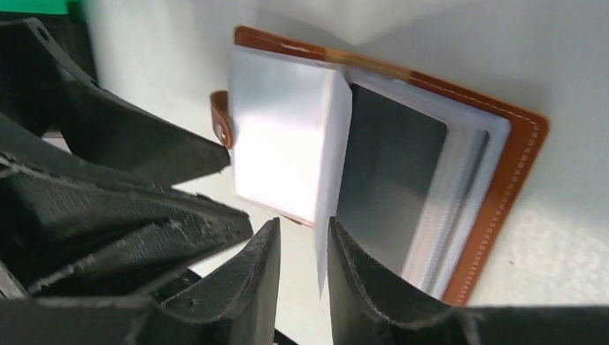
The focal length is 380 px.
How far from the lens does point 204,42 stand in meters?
0.260

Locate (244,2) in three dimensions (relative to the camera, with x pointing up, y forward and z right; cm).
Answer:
(9.7, 22.1, -3.4)

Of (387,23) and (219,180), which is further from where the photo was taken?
(219,180)

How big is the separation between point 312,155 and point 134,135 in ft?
0.320

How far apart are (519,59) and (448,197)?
2.37 inches

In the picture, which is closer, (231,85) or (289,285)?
(231,85)

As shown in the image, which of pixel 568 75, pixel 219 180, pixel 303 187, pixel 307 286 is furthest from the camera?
pixel 219 180

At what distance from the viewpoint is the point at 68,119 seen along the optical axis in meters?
0.197

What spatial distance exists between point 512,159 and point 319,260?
128 mm

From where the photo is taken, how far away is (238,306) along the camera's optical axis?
71mm

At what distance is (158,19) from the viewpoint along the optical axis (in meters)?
0.292

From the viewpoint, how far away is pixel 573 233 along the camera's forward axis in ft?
0.446

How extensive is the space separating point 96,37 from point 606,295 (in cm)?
44.3

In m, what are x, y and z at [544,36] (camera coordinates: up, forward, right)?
(0.045, 0.126, 0.079)

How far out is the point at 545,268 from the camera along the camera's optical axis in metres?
0.146

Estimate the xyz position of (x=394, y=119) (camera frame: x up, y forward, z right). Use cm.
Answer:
(2.3, 16.7, 3.9)

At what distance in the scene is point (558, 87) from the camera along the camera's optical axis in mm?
127

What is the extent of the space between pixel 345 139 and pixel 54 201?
12.4 cm

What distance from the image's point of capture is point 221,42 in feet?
0.811

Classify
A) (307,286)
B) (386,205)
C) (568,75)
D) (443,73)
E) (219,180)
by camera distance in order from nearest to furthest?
1. (568,75)
2. (443,73)
3. (386,205)
4. (307,286)
5. (219,180)

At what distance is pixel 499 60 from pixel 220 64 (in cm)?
17.4

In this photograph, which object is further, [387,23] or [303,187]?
[303,187]

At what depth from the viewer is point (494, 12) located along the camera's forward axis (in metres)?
0.135
